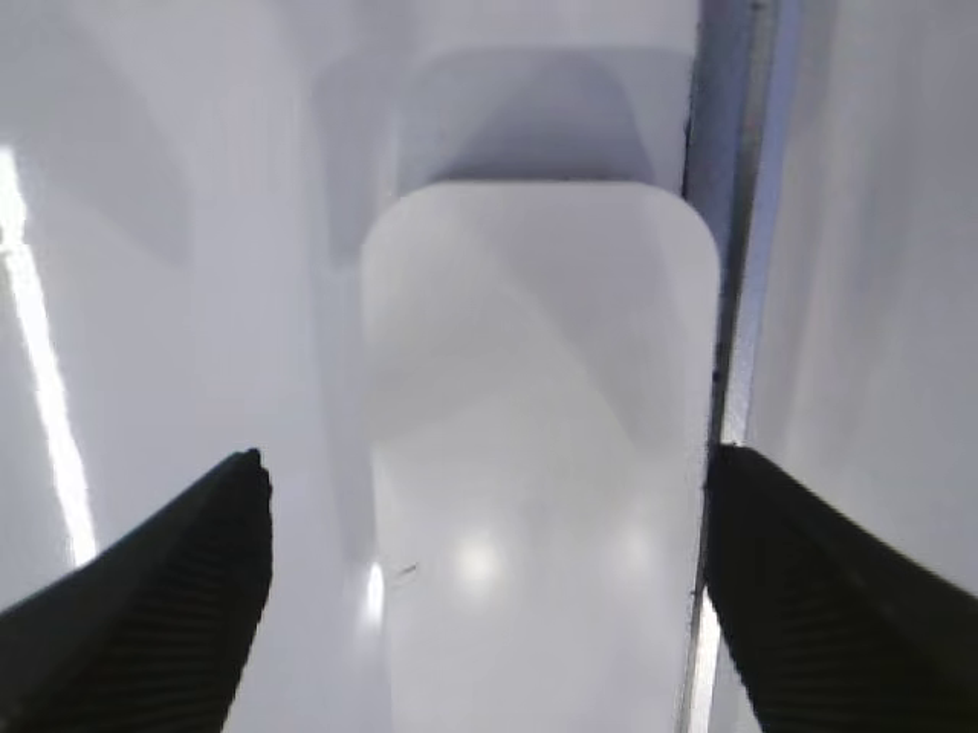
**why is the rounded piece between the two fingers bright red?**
It isn't red, it's white.

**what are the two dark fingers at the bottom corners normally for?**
gripping and holding objects

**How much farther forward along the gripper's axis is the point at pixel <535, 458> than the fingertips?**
around 35 millimetres

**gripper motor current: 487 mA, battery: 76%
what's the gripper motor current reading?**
487 mA

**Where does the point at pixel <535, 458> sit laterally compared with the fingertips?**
right: 11 millimetres

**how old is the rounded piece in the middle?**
I can't tell its age from a photo.

